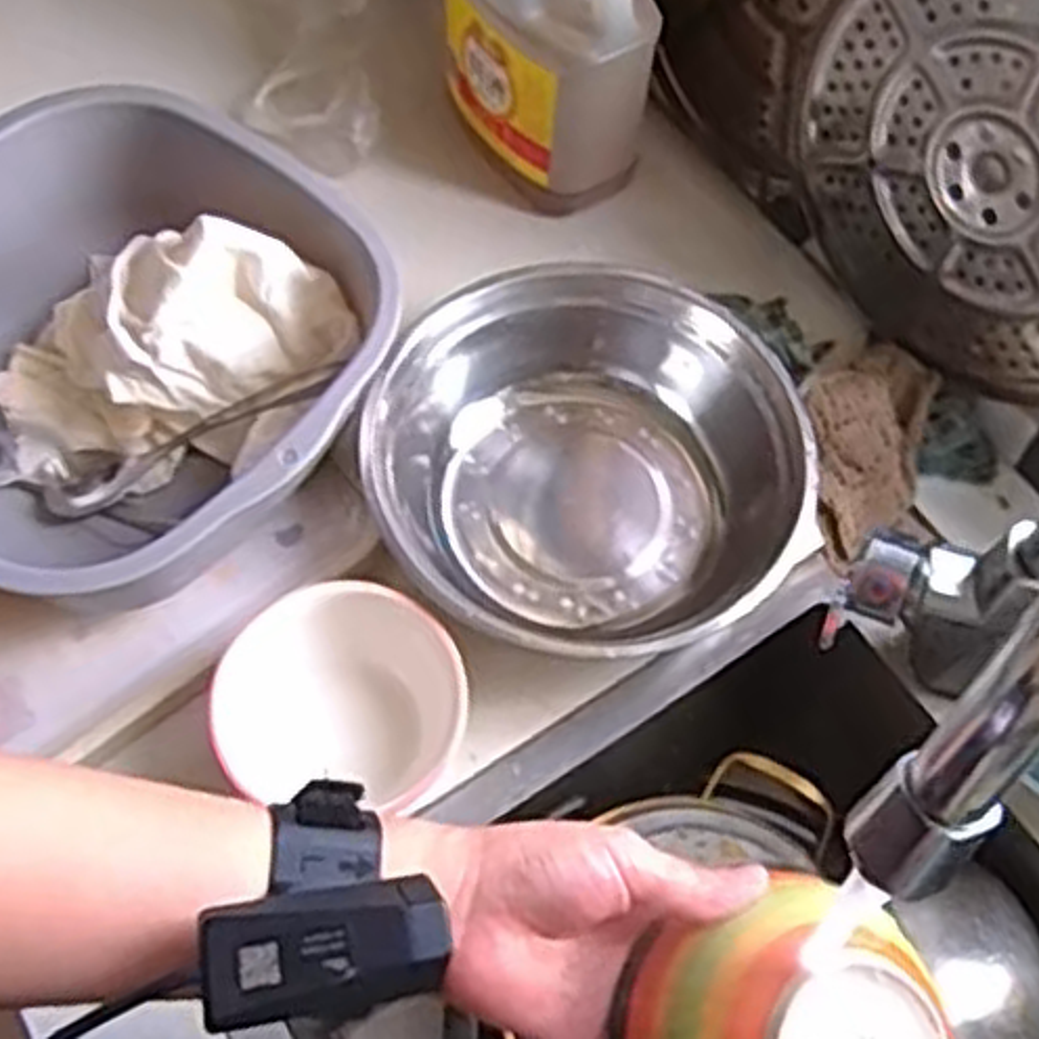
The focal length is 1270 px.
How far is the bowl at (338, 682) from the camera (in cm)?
61.4
